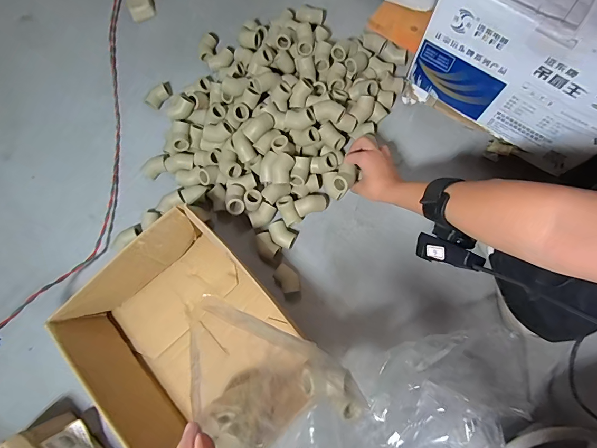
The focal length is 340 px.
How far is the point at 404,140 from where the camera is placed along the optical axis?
0.633 m

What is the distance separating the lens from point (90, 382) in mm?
412

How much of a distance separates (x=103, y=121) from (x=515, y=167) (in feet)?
2.363

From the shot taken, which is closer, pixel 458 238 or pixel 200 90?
pixel 458 238

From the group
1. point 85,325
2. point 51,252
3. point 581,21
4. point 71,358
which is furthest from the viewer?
point 51,252

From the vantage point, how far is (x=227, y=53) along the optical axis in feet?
1.980

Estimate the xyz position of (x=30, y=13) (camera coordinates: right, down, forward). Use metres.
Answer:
(-0.519, -0.407, 0.652)

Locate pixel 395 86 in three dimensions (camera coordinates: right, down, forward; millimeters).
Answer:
(170, -241, 592)

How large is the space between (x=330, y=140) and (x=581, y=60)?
31.7 cm

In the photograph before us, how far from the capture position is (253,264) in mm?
549

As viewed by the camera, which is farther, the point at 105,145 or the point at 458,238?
the point at 105,145

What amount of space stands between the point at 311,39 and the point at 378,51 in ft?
0.426

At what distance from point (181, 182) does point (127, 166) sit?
0.110 meters

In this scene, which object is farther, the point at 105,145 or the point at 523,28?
the point at 105,145

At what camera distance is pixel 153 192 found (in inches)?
23.17

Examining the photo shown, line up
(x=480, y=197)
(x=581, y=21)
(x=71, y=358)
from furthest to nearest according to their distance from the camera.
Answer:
1. (x=71, y=358)
2. (x=581, y=21)
3. (x=480, y=197)

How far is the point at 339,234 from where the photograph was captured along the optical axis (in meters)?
0.559

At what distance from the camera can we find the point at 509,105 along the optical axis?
47.9cm

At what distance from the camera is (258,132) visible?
52.7 centimetres

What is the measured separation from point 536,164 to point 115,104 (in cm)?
73.0

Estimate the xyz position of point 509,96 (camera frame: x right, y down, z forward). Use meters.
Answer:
(0.293, -0.176, 0.467)

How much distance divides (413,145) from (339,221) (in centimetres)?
21.6

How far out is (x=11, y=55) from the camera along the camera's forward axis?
639 mm
